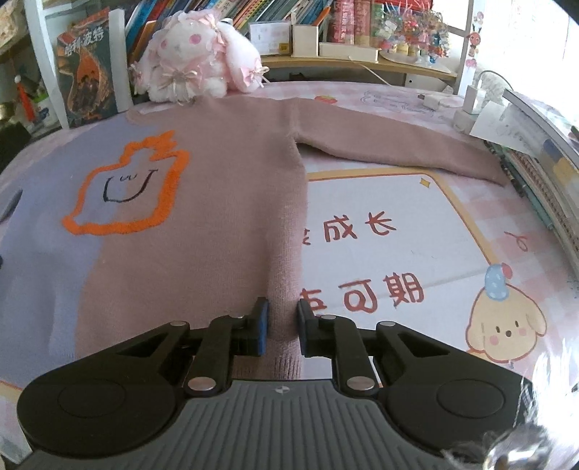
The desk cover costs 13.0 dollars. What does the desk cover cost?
13.0 dollars
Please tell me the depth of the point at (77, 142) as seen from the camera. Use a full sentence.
The distance between the lens and the point at (77, 142) is 334 millimetres.
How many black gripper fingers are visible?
Two
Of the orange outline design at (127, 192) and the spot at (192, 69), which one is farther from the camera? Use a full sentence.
Comparing the spot at (192, 69) with the orange outline design at (127, 192), the object at greater depth is the spot at (192, 69).
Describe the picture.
A black gripper holds the edge of a brown and blue-grey garment with an orange outline design, spread on a desk with books and a pink and white plush toy at the back.
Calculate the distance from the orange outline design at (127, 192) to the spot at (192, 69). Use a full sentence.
The vector from the orange outline design at (127, 192) to the spot at (192, 69) has a length of 258 millimetres.
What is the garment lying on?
It is lying on a desk or table with a printed cover showing cartoon figures and red characters.
